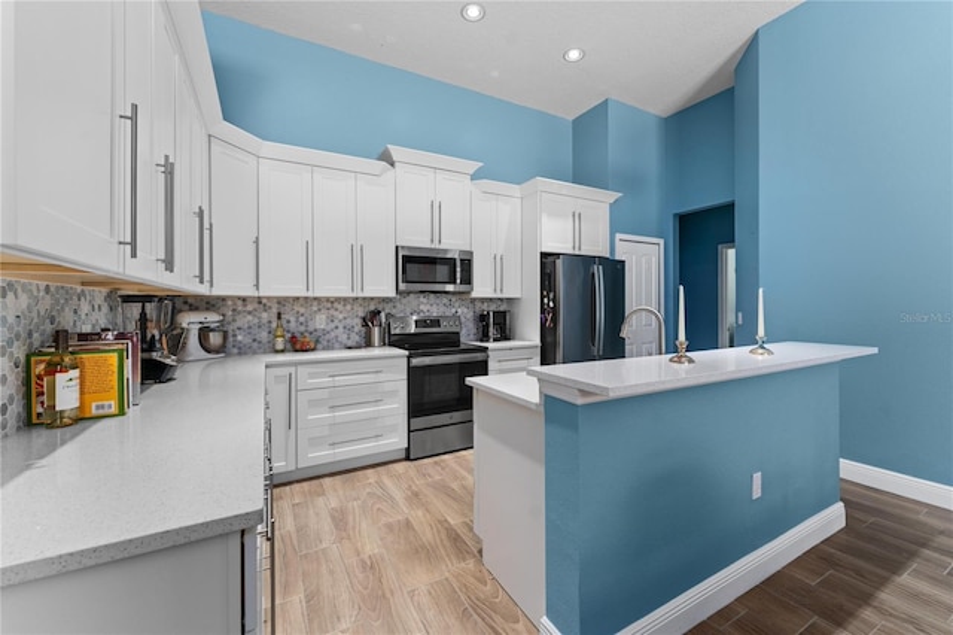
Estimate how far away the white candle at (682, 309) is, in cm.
166.0
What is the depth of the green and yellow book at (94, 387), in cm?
132.0
